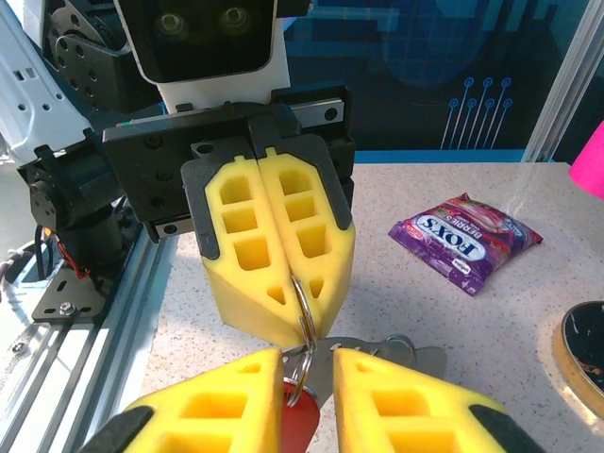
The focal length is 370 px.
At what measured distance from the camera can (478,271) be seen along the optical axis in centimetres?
43.3

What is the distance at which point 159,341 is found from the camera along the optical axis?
363 mm

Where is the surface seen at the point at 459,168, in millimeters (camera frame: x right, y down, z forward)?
(287, -114, 679)

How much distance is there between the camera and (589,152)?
1.119ft

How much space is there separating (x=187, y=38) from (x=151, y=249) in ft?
1.338

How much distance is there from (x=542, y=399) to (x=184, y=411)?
374 mm

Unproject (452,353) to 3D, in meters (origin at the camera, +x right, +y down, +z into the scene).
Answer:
(0.148, 0.122, 0.364)

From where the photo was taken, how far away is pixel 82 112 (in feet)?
1.162

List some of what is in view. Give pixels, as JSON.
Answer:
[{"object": "red tag", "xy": [300, 420]}]

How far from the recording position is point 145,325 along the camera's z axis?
1.272 ft

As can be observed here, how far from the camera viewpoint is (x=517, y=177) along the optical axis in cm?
66.1

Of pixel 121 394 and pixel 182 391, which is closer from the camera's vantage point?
pixel 182 391

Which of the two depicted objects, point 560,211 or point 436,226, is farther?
point 560,211

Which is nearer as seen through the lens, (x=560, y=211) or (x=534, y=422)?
(x=534, y=422)

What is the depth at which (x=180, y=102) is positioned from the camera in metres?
0.147

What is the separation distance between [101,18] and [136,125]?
0.460 feet

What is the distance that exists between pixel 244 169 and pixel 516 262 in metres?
0.462

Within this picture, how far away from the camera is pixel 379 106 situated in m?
0.695
